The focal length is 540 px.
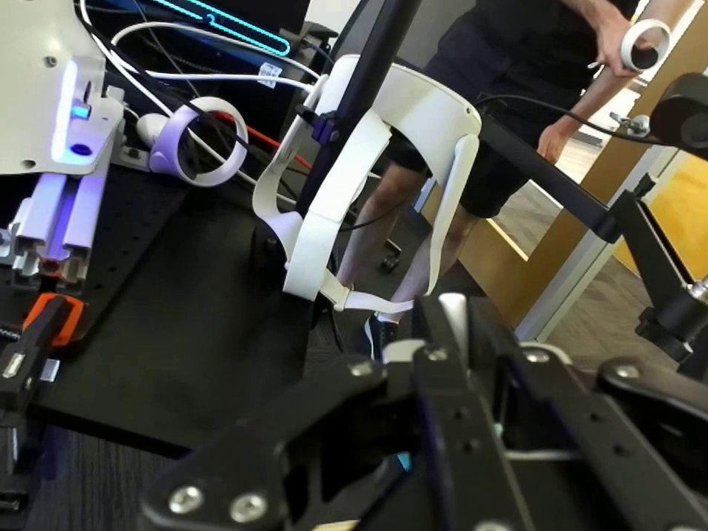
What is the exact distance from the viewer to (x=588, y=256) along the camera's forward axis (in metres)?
1.99

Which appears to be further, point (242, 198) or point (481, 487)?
point (242, 198)

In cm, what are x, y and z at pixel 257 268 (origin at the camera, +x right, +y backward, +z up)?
(-9.4, -52.8, -0.3)

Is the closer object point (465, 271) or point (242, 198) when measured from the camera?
point (242, 198)

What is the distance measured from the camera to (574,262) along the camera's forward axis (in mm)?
2011

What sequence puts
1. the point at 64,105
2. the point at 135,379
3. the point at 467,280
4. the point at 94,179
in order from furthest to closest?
1. the point at 467,280
2. the point at 94,179
3. the point at 64,105
4. the point at 135,379

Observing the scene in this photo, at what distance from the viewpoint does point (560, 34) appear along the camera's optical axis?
1.25 meters

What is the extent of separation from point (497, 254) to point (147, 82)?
193.3 centimetres

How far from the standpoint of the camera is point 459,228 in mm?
1538

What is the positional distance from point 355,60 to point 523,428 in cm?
46.4

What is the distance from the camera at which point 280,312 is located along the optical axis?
48.8 centimetres

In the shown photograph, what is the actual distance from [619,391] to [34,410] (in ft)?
1.10

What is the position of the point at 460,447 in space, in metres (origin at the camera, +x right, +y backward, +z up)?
(0.018, -0.089, -0.030)

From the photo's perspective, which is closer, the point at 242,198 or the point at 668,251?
the point at 668,251

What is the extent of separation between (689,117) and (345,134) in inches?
10.87

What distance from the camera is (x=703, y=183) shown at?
2.17 metres

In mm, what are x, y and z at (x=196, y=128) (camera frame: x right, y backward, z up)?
(-182, -631, 159)

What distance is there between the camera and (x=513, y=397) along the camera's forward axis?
12.6 centimetres

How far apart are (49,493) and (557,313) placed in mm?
1818

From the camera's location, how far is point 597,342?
7.557 ft

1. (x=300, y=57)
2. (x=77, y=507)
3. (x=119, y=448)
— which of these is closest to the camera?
(x=300, y=57)

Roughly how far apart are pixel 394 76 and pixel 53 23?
0.889ft

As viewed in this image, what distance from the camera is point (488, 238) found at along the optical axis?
238.9cm
